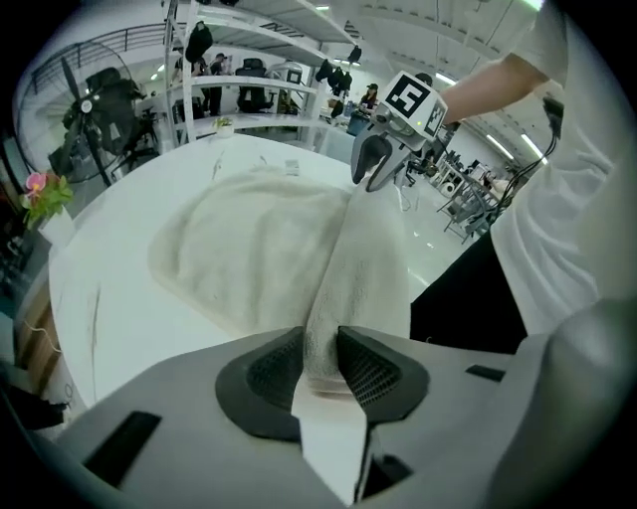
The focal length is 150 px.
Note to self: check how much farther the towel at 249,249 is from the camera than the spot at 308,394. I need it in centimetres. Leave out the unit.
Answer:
7.2
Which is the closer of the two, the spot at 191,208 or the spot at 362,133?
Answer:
spot at 191,208
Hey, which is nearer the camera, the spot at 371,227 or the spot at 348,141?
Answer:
spot at 371,227
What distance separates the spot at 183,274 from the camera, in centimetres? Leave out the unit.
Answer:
13.4
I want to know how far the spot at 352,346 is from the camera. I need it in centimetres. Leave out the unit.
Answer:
9.3
